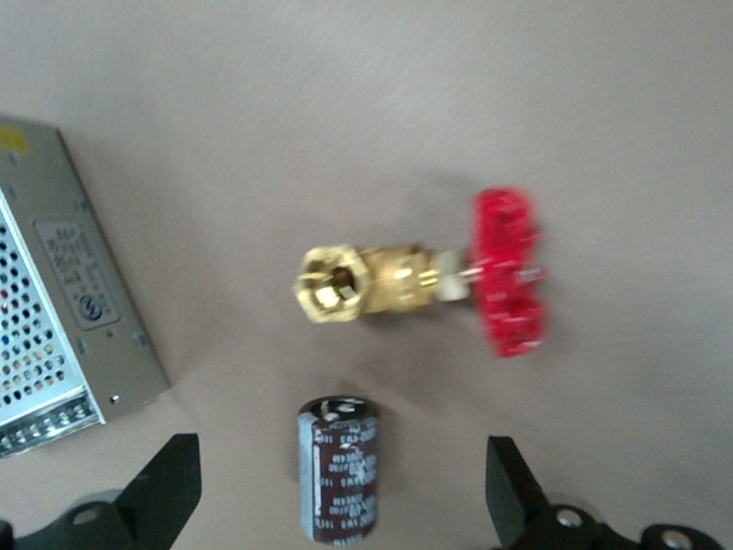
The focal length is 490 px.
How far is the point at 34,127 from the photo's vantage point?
0.672 feet

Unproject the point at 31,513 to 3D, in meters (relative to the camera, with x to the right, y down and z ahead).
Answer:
(-0.173, 0.123, 0.250)

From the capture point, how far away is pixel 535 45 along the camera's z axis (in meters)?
0.161

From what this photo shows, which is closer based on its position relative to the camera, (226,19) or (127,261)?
(226,19)

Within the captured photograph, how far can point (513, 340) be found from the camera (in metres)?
0.138

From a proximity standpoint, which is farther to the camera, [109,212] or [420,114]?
[109,212]

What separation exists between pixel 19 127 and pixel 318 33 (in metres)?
0.128

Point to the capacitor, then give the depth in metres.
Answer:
[340, 489], 0.175 metres

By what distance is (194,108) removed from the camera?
197 mm

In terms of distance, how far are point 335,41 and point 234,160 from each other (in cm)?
6.0

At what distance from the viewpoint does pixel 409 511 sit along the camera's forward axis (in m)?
0.195

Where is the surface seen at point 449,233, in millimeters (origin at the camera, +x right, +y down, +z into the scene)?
(30, -15, 177)

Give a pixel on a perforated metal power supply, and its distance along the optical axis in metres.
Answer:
[38, 311], 0.185 metres

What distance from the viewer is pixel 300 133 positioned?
187 mm

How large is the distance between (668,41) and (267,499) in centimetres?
23.0

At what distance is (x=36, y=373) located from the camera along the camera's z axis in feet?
0.614

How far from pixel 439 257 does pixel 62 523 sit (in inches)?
4.57

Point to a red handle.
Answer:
(505, 273)

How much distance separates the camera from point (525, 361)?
0.576ft

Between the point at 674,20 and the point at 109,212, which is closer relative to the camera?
the point at 674,20
